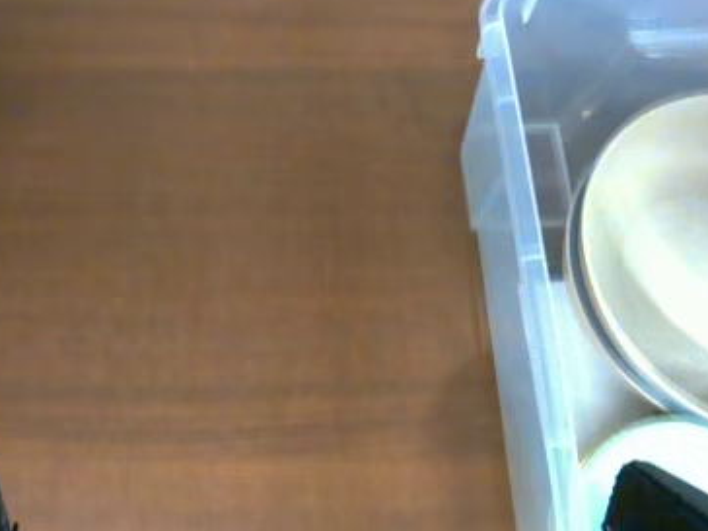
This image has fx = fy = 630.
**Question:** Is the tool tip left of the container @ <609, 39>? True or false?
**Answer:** True

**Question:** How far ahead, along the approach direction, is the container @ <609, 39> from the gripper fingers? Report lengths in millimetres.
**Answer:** 314 millimetres

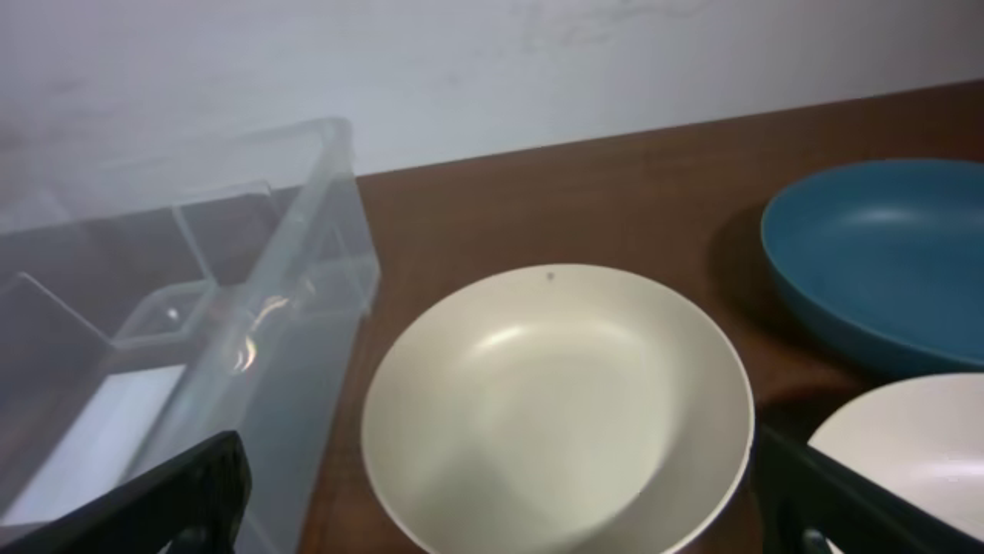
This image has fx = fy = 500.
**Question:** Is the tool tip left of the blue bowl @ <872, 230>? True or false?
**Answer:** True

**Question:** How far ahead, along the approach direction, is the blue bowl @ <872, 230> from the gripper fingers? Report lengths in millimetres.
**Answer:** 284 millimetres

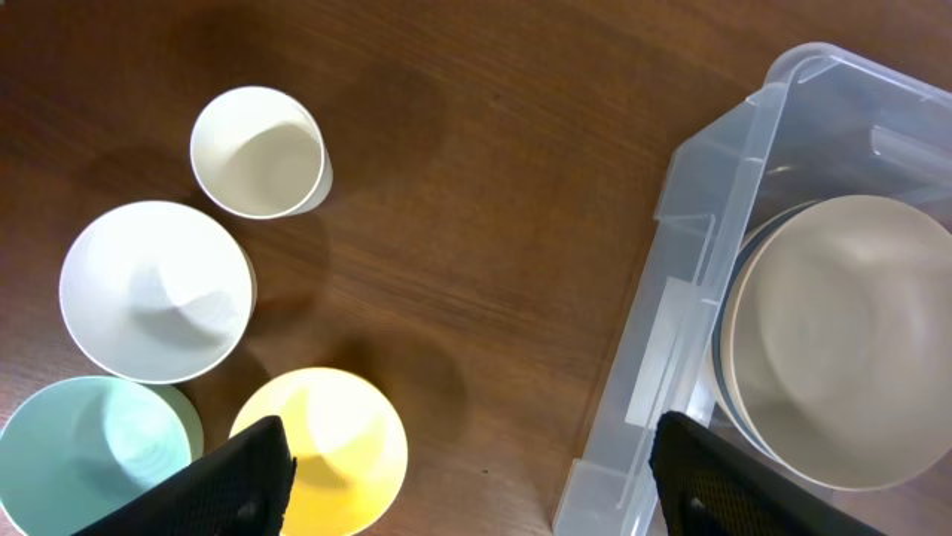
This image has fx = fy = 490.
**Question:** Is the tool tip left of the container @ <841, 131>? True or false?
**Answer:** True

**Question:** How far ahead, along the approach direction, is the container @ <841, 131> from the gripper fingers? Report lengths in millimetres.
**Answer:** 253 millimetres

